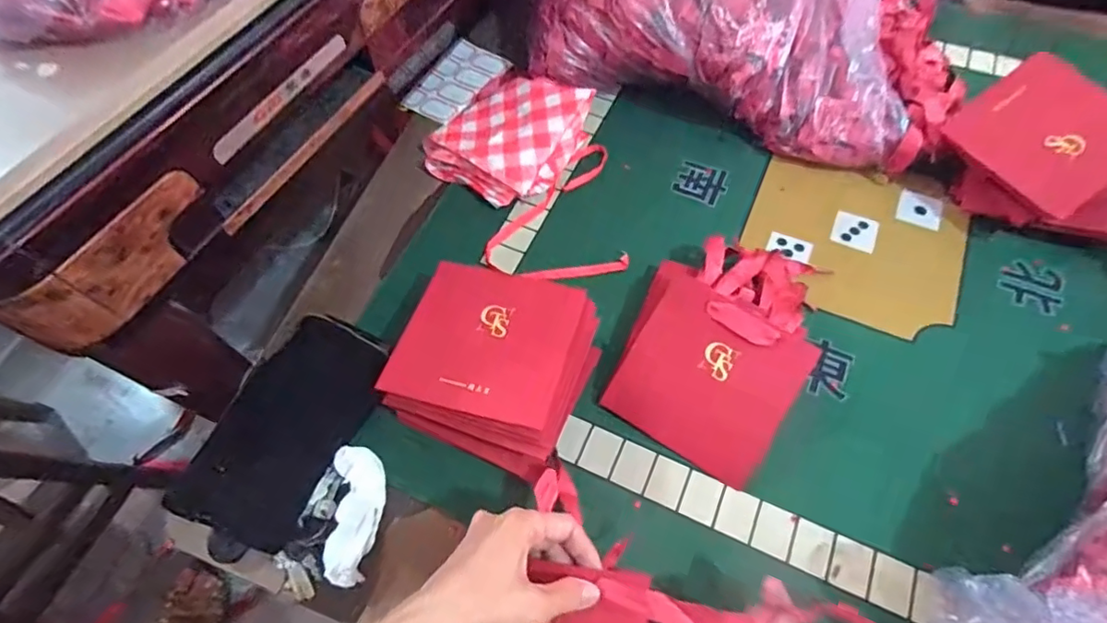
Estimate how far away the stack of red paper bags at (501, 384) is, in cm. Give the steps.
Opposite edges: (542, 278), (461, 449)
Real size ≈ 16.8 cm
Apparent size = sqrt((542 - 461)^2 + (449 - 278)^2) = 189 px
Focal length ≈ 560 px
Depth = focal length * real size / apparent size = 560 * 16.8 / 189 = 49.8 cm
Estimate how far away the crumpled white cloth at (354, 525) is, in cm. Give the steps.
Opposite edges: (363, 446), (347, 588)
Real size ≈ 11.8 cm
Apparent size = sqrt((363 - 347)^2 + (588 - 446)^2) = 143 px
Depth = focal length * real size / apparent size = 560 * 11.8 / 143 = 46.2 cm
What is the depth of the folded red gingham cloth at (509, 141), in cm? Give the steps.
Opposite edges: (474, 191), (592, 89)
Real size ≈ 17.8 cm
Apparent size = sqrt((592 - 474)^2 + (191 - 89)^2) = 156 px
Depth = focal length * real size / apparent size = 560 * 17.8 / 156 = 63.9 cm
